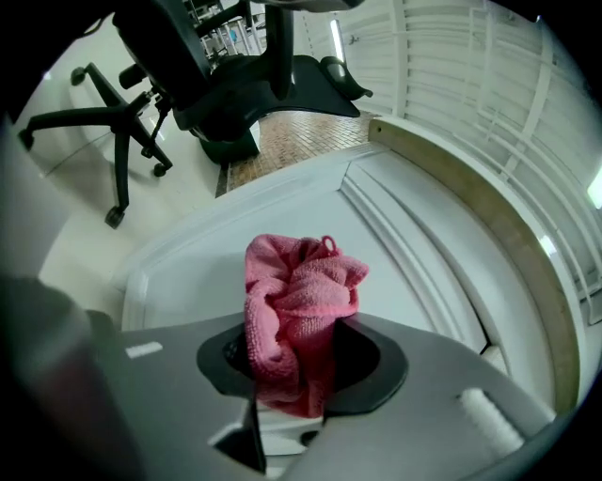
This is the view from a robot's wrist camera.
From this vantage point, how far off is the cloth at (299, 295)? 7.6 cm.
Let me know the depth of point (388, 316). 9.4 cm.
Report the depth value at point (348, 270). 9.1 cm.
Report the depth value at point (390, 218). 13.6 cm.
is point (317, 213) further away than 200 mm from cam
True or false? False.
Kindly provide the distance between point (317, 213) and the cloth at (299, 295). 10.7 cm.
